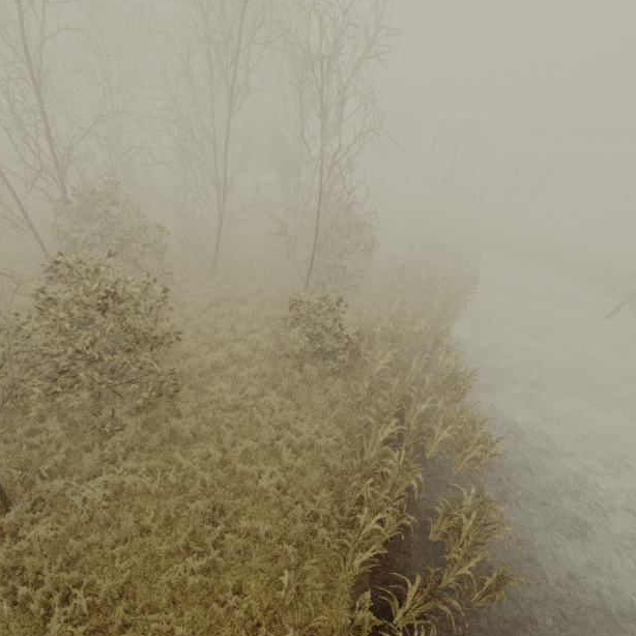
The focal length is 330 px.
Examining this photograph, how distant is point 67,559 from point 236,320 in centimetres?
799

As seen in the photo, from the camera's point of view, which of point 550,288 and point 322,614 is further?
point 550,288

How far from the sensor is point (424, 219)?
31.3 meters

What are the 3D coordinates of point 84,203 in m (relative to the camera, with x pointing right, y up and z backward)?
(-7.98, 3.92, -11.44)

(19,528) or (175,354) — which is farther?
(175,354)

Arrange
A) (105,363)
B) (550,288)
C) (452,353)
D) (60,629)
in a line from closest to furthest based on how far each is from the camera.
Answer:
1. (60,629)
2. (105,363)
3. (452,353)
4. (550,288)

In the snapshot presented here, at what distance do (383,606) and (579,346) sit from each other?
58.8ft

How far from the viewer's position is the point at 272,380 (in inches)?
405

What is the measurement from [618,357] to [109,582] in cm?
2309

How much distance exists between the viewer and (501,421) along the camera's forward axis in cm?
1113

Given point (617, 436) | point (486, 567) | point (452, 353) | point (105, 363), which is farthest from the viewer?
point (617, 436)

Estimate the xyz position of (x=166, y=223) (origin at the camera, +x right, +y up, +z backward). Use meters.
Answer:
(-8.86, 5.54, -19.49)

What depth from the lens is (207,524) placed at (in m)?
6.58

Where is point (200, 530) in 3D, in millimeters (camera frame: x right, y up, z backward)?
(-2227, -4038, -6319)

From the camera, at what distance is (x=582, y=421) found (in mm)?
12147

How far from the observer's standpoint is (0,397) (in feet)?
16.1

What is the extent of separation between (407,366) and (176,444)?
8.46 meters

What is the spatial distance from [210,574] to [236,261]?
13432 millimetres

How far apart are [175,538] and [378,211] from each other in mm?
34888

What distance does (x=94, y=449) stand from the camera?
7.22 m

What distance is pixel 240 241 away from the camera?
19.5 m

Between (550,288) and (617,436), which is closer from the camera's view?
(617,436)

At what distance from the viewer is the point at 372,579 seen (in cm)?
633
